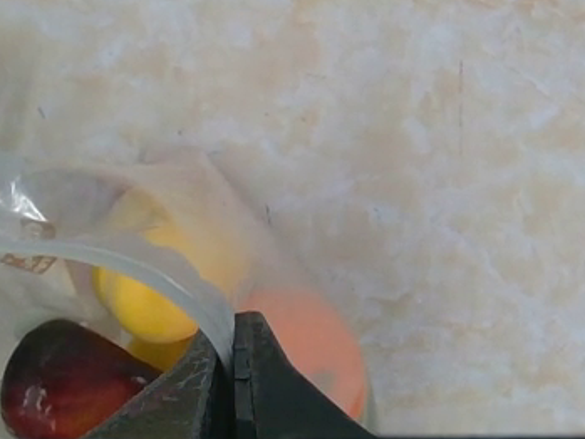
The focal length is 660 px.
- the surface at (237, 186) camera depth: 0.40 m
- the surface at (341, 284) z distance from camera: 0.39 m
- spatial distance the maroon fruit at (61, 386) to the surface at (270, 402): 0.17 m
- the maroon fruit at (61, 386) range from camera: 0.24 m
